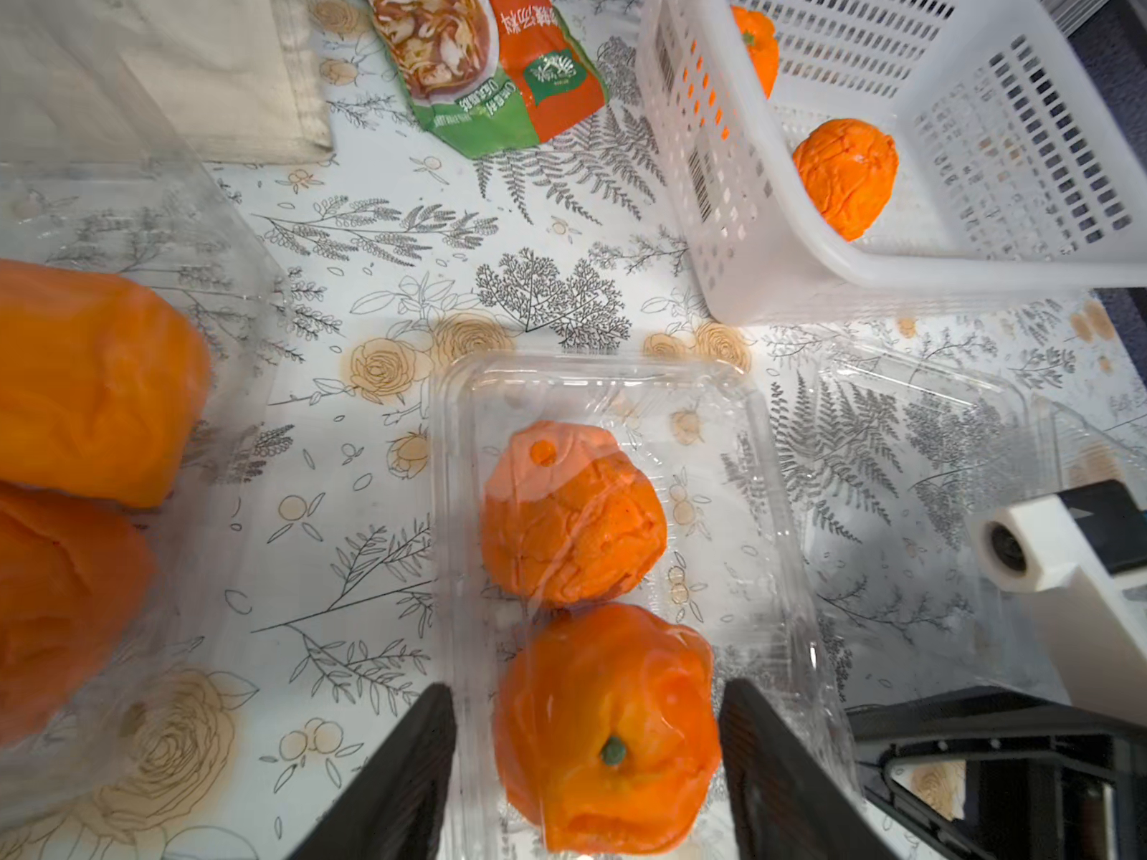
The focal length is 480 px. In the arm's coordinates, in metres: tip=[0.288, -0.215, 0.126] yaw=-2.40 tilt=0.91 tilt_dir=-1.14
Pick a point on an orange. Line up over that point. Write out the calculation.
Orange: at (572, 517)
Going straight down, the gripper lands at: (482, 670)
Offset right in the image: about 0.019 m
Offset up in the image: about 0.046 m
Image right, in the arm's axes = (cos(yaw), sin(yaw)) = (cos(-2.40), sin(-2.40)) = (-0.737, -0.675)
Image up, in the arm's axes = (-sin(yaw), cos(yaw)) = (0.675, -0.737)
Move = offset right * image right + offset up * image up = 0.019 * (-0.737, -0.675) + 0.046 * (0.675, -0.737) = (0.017, -0.047) m
New position = tip + move = (0.288, -0.215) + (0.017, -0.047) = (0.305, -0.262) m
Distance to move = sqrt(0.017^2 + (-0.047)^2) = 0.050 m
Lined up already (within 0.02 m)? 0.050 >= 0.02, so no
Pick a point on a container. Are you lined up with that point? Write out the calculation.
Container: at (682, 413)
Going straight down, the gripper lands at: (482, 670)
Offset right in the image: about 0.100 m
Offset up in the image: about 0.115 m
Image right, in the arm's axes = (cos(yaw), sin(yaw)) = (cos(-2.40), sin(-2.40)) = (-0.737, -0.675)
Image up, in the arm's axes = (-sin(yaw), cos(yaw)) = (0.675, -0.737)
Move = offset right * image right + offset up * image up = 0.100 * (-0.737, -0.675) + 0.115 * (0.675, -0.737) = (0.004, -0.152) m
New position = tip + move = (0.288, -0.215) + (0.004, -0.152) = (0.292, -0.367) m
Distance to move = sqrt(0.004^2 + (-0.152)^2) = 0.152 m
Lined up (within 0.02 m)? 0.152 >= 0.02, so no
